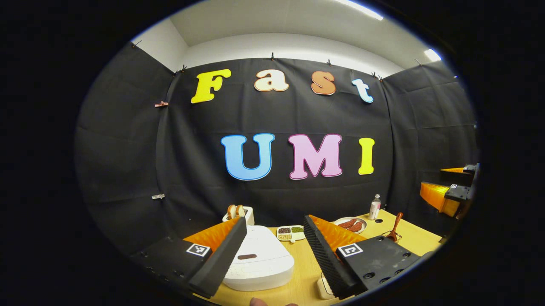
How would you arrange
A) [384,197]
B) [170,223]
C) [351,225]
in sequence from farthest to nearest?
1. [384,197]
2. [170,223]
3. [351,225]

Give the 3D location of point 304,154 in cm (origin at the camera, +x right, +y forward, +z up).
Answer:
(18.4, 76.9, 1.2)

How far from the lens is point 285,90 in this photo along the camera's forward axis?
2.564ft

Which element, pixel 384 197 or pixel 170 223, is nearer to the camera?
pixel 170 223

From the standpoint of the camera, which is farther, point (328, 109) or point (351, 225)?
point (328, 109)

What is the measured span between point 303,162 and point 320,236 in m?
0.699

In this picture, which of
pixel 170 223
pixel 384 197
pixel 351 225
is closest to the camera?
pixel 351 225

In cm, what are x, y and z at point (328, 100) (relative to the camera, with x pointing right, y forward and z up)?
(37.7, 78.5, 41.7)

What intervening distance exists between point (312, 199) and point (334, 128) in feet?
1.686

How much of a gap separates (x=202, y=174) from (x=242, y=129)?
39.7 centimetres

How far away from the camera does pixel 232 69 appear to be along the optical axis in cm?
77.8

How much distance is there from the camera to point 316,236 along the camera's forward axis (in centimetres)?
8.5

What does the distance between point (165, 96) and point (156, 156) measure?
0.550m

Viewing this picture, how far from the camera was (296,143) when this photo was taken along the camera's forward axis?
2.525ft

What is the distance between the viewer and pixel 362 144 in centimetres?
77.7

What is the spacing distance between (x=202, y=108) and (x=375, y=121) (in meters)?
1.246

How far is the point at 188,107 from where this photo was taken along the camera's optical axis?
0.756 m

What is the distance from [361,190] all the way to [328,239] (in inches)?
36.16

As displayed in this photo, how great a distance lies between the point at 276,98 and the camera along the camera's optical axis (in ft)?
2.551

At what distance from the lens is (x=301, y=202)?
2.495 feet

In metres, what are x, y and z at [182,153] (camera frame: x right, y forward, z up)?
(-0.582, 0.746, 0.020)

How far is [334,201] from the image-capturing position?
0.760 meters

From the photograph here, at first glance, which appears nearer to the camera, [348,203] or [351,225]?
[351,225]
